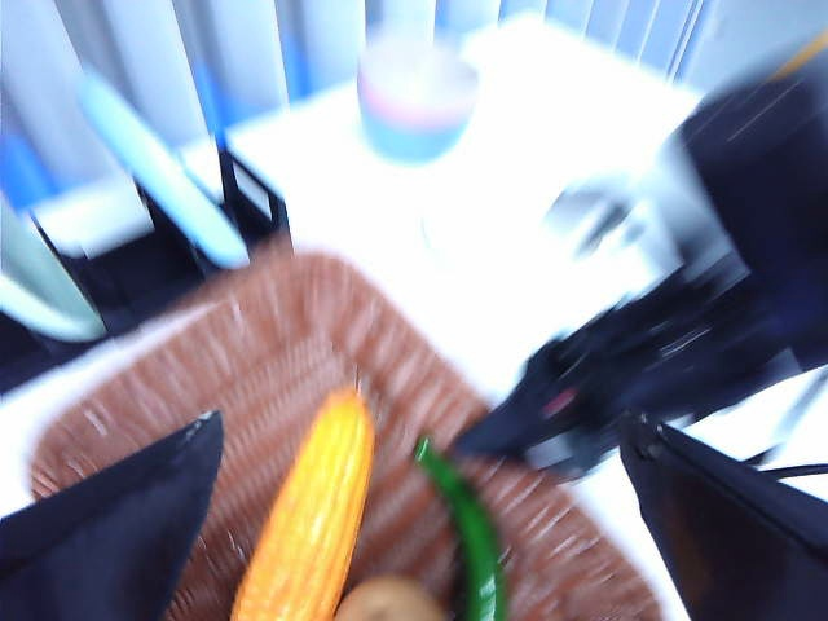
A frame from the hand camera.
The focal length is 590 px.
The arm sets a ruler down so it separates the corn at (309,510) from the green cucumber at (474,536). Which side of the ruler is the corn at (309,510) on in the image, left or right?
a. left
b. right
Answer: a
Which way could the green cucumber at (474,536) slide in the image and risk hitting the corn at (309,510), left or right?
a. right
b. left
Answer: b
